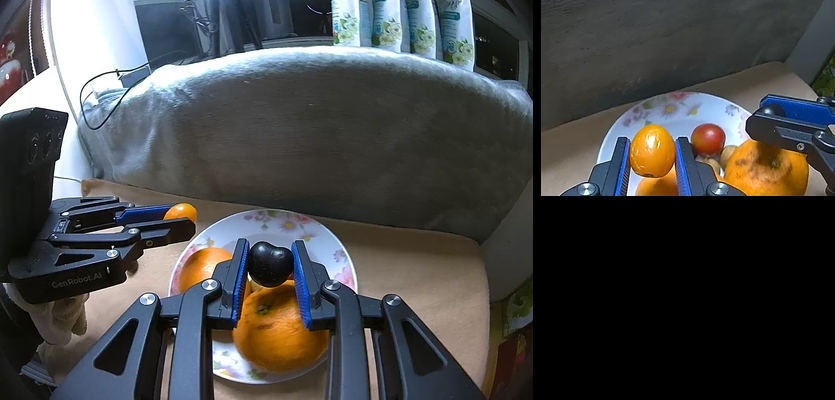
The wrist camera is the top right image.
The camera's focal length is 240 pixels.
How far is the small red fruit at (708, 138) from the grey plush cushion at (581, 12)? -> Best guess: 15.0 centimeters.
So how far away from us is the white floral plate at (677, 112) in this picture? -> Roughly 23.1 centimeters.
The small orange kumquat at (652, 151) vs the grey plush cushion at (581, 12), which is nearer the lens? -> The small orange kumquat is nearer the lens.
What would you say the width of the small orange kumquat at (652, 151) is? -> Looks like 2.2 centimeters.
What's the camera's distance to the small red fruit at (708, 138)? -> The small red fruit at (708, 138) sits about 20.6 centimeters away.
